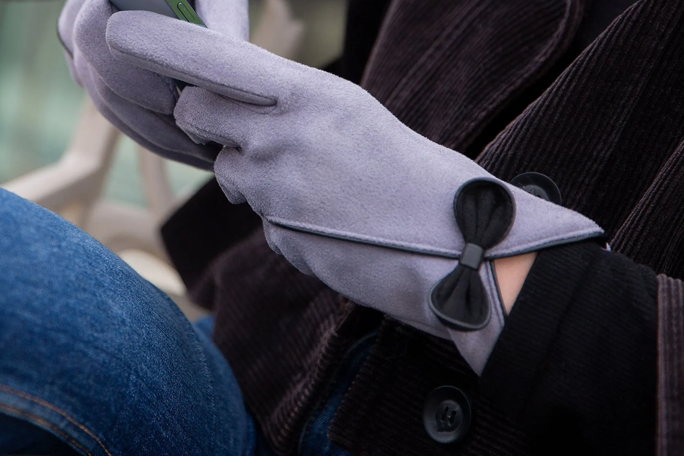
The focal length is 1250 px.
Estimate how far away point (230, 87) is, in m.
0.52
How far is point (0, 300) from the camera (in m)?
0.49
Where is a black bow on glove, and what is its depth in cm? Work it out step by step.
Location: (478, 237)
Opposite edges: (455, 329), (491, 179)
Span in pixels = √((491 − 455)² + (329 − 179)²) = 154 px
Actual span ≈ 6.2 cm
Depth = focal length × actual span / span in pixels = 1250 × 6.2 / 154 = 50.3 cm
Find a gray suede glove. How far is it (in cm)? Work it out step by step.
Location: (351, 181)
Opposite edges: (111, 19), (500, 306)
Span in pixels = √((500 − 111)² + (306 − 19)²) = 483 px
Actual span ≈ 20.3 cm
Depth = focal length × actual span / span in pixels = 1250 × 20.3 / 483 = 52.5 cm
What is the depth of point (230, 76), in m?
0.52
